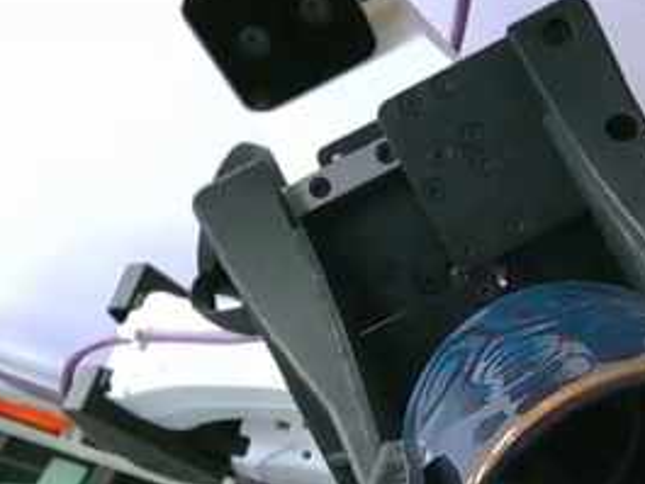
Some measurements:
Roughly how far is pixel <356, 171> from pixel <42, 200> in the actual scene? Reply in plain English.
That's roughly 0.64 m.

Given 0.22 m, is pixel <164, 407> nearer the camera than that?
no

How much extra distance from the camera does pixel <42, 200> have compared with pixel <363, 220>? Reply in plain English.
Depth difference is 0.59 m.

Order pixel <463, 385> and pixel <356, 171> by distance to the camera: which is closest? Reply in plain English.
Pixel <463, 385> is nearer the lens.

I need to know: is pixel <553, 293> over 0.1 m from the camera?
yes

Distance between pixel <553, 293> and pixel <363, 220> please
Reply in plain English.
It comes to 0.10 m.

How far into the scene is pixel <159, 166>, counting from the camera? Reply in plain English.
Roughly 0.82 m.

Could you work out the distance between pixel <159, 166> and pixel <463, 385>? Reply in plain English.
I get 0.69 m.

